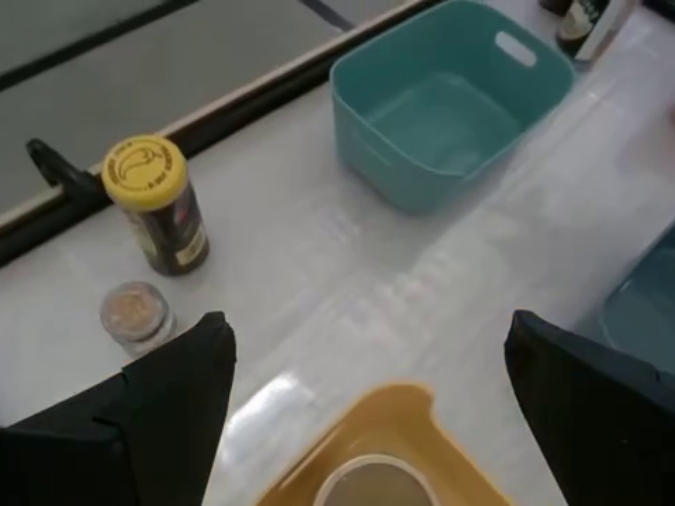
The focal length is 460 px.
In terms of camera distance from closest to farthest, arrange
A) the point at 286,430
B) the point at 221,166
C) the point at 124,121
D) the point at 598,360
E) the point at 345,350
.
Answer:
the point at 598,360, the point at 286,430, the point at 345,350, the point at 221,166, the point at 124,121

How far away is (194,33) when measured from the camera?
5.724 feet

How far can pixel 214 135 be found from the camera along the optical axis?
420mm

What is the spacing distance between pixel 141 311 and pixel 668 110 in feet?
1.923

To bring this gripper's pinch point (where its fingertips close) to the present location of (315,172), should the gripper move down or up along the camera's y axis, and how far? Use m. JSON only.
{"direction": "up", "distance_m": 0.095}

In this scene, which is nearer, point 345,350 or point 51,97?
point 345,350

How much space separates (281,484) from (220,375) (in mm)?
176

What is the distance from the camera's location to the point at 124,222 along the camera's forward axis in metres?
0.375

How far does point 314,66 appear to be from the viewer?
472mm

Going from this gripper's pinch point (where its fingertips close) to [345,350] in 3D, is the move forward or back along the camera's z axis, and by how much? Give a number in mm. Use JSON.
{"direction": "forward", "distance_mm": 235}

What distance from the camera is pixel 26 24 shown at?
1669 millimetres

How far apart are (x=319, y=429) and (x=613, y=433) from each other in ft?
0.881

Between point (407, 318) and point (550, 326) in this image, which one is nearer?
point (550, 326)

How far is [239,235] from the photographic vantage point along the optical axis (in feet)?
1.253

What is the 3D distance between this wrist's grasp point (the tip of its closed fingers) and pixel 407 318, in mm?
260

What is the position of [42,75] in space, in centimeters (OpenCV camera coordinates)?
(-103.3, -62.4, 156.3)

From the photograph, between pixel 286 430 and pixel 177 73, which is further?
pixel 177 73

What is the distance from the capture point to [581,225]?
427 mm

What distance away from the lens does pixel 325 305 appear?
1.183 feet

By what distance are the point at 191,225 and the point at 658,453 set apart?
300 mm

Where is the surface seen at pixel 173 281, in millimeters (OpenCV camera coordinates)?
(-129, 23, 356)

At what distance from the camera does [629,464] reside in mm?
69

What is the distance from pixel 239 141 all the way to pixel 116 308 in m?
0.209

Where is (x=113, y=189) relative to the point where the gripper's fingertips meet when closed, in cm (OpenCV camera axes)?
(-14.1, -5.8, 15.8)

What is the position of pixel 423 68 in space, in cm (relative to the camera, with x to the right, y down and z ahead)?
(9.0, -19.3, 47.7)

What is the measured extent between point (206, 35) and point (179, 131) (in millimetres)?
1559

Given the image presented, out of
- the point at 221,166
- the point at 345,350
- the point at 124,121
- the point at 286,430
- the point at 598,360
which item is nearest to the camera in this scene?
the point at 598,360
